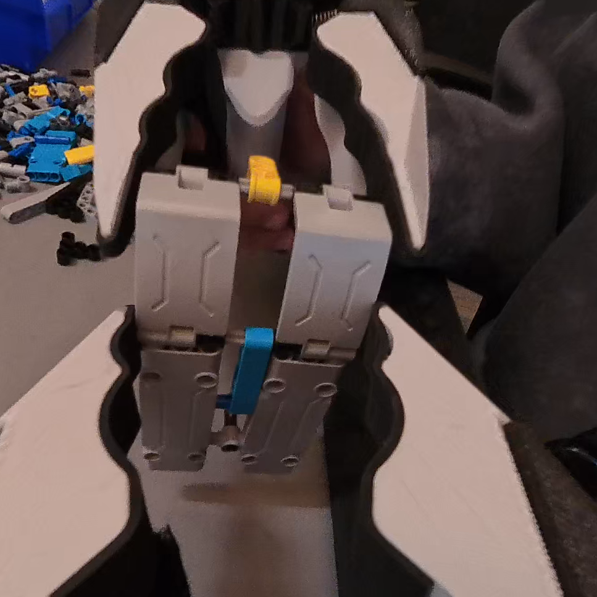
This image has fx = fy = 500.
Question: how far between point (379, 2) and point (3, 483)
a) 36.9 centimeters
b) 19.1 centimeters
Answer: b

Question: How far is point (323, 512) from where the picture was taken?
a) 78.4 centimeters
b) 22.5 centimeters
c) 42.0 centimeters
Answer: b

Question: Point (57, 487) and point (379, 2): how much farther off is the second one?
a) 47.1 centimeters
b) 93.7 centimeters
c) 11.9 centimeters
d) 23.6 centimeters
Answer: c

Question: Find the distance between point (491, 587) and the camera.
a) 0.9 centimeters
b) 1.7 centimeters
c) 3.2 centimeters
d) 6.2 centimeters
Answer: d

